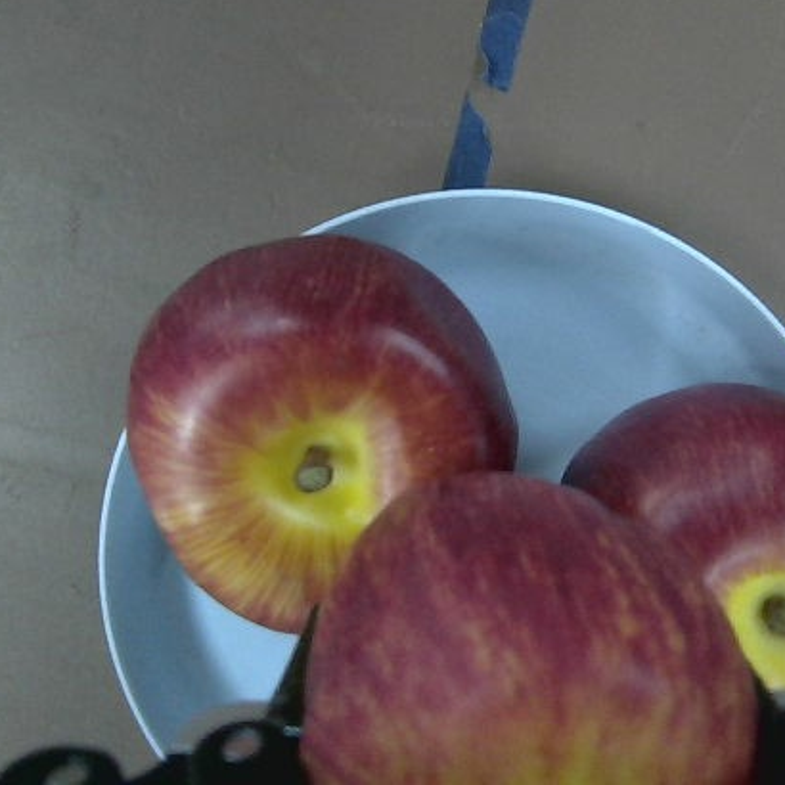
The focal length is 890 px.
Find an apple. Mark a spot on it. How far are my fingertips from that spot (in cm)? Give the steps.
Where the fingertips would meet: pixel (505, 646), depth ≈ 16.0 cm
Apple: pixel (314, 378), depth ≈ 15.7 cm
Forward = object depth - fingertip depth = 15.7 - 16.0 = -0.3 cm
Right of the fingertips ≈ -3.4 cm
Down from the fingertips ≈ -4.8 cm
Distance = √(forward² + right² + down²) = √((-0.3)² + (-3.4)² + (-4.8)²) = 5.9 cm
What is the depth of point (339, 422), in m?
0.16
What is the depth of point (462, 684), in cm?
9.9
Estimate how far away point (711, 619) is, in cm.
11.2
